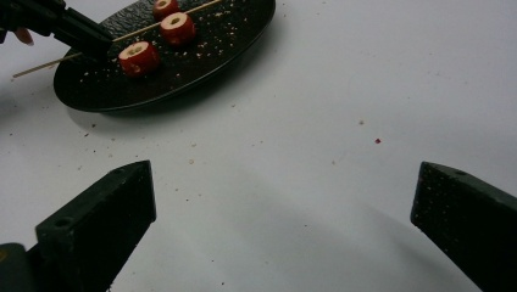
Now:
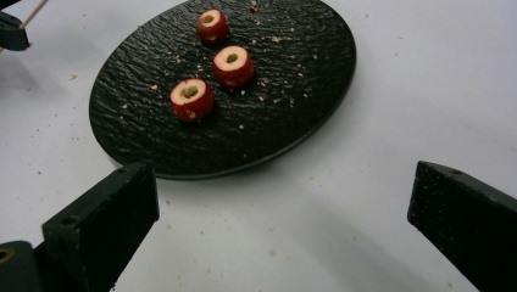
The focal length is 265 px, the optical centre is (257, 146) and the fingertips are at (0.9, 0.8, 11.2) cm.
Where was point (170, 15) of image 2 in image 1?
[134, 7]
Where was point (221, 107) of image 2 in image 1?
[166, 65]
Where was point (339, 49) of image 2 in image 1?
[263, 10]
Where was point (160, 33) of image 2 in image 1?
[124, 22]
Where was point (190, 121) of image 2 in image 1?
[136, 75]
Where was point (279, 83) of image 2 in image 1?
[215, 42]
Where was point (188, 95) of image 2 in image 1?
[134, 52]
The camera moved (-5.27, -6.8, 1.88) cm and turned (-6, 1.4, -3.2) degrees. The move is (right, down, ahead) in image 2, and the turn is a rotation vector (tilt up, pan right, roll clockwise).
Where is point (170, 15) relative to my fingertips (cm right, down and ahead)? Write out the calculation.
Same point in image 1: (134, 7)
Lens distortion: small
With the camera's turn undone = (134, 7) rotated by (6, -1.4, 3.2) degrees = (127, -40)
Parallax in y = -40 - 15 = -55 px
Pixels from centre = -40 - 146 = -186 px
Depth = (focal length * move down - pixels from centre * move ahead) / parallax = (265 * (-6.8) - (-186) * 1.88) / (-55) = (-1802 - (-349.68)) / (-55) = -1452.32 / (-55) = 26.4 cm
Right of the camera ~ -8.8 cm
Down from the camera ~ -13.2 cm
From the fingertips = (right, down, depth) - fingertips = (-8.8, -13.2, 26.4) - (0.9, 0.8, 11.2) = (-9.7, -14.0, 15.2) cm
Would the fingertips close on that exact spot? no
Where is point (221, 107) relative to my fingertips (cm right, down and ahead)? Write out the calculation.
Same point in image 1: (166, 65)
Lens distortion: small
With the camera's turn undone = (166, 65) rotated by (6, -1.4, 3.2) degrees = (161, 27)
Parallax in y = 27 - 107 = -80 px
Pixels from centre = 27 - 146 = -119 px
Depth = (focal length * move down - pixels from centre * move ahead) / parallax = (265 * (-6.8) - (-119) * 1.88) / (-80) = (-1802 - (-223.72)) / (-80) = -1578.28 / (-80) = 19.7 cm
Right of the camera = (x - centre x) * depth / focal length = (221 - 257) * 19.7 / 265 = -2.7 cm
Down from the camera = (y - centre y) * depth / focal length = (107 - 146) * 19.7 / 265 = -2.9 cm
From the fingertips = (right, down, depth) - fingertips = (-2.7, -2.9, 19.7) - (0.9, 0.8, 11.2) = (-3.6, -3.7, 8.5) cm
Would the fingertips close on that exact spot? no
